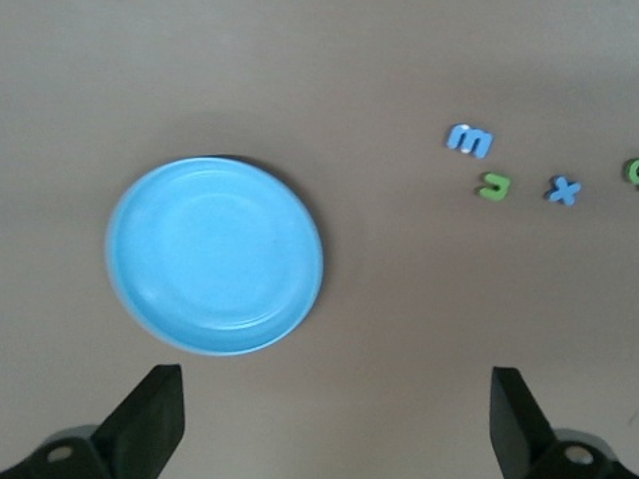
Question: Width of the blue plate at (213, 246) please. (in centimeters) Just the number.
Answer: 20.1

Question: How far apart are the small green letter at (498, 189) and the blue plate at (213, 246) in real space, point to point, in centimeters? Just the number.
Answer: 27.8

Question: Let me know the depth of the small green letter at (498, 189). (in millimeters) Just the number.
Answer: 493

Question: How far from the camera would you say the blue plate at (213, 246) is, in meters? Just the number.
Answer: 0.506

